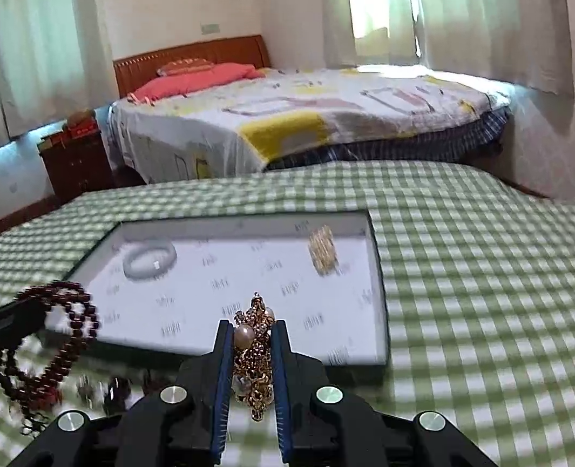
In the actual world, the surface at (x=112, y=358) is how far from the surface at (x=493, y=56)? roughly 176.7 cm
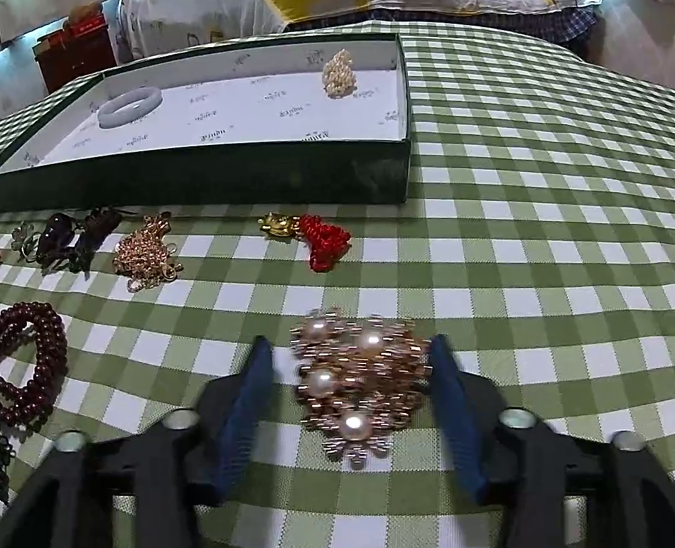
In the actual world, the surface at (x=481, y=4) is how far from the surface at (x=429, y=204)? roughly 93.5 cm
